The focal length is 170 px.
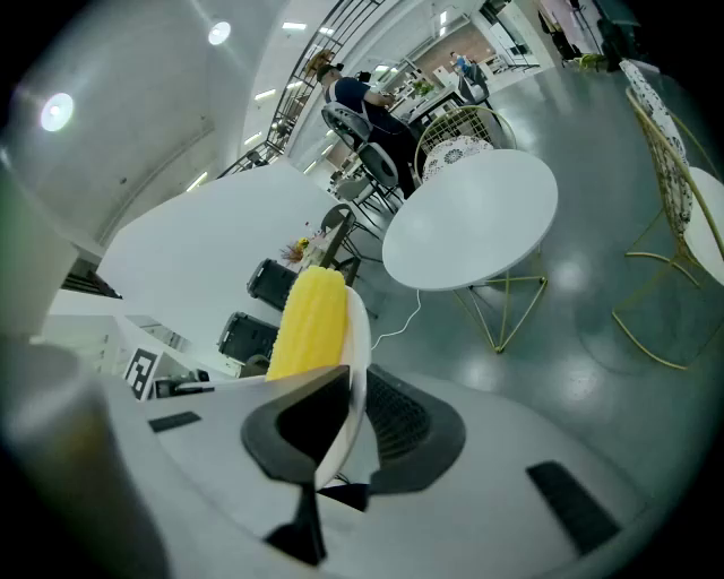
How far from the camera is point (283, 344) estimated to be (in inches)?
4.92

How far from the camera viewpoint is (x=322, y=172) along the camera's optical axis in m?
4.923

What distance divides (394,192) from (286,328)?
9.182 ft

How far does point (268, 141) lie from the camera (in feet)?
14.277

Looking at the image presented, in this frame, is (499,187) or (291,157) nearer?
(499,187)

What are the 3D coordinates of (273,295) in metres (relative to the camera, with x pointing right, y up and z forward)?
(-1.209, -0.142, 2.193)

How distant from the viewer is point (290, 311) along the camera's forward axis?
0.435ft

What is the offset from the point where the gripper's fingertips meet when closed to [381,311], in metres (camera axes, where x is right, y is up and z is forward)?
(0.178, -0.170, 1.335)

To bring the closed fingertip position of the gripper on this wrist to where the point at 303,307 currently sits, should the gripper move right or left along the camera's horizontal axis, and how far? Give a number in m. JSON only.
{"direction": "left", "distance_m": 0.038}

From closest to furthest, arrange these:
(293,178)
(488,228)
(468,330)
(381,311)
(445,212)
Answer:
(488,228) → (445,212) → (468,330) → (381,311) → (293,178)

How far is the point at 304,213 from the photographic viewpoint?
123.33 inches

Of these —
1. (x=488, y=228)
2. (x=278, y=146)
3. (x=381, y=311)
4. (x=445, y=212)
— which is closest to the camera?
(x=488, y=228)

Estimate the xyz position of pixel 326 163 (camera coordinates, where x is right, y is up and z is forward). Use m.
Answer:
(-1.196, 4.139, 5.045)

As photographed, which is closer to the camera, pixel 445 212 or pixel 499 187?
pixel 499 187

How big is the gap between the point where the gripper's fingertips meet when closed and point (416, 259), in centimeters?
35.2

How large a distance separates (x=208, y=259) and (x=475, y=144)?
328.3 cm

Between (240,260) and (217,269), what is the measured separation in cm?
37.6

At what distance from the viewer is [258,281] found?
2077 mm

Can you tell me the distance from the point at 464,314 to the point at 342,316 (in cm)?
95.5

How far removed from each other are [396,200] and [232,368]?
4.111 metres

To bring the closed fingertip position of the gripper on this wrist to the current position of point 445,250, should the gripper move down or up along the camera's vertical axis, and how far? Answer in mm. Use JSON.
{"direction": "up", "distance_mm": 130}

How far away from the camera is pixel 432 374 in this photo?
826 millimetres

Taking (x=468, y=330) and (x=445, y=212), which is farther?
(x=468, y=330)

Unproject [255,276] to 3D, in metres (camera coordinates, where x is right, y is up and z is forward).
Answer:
(-1.403, 0.117, 2.049)

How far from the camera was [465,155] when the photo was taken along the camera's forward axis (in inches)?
26.95

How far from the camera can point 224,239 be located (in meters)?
2.267

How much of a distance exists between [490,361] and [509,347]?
0.107 m
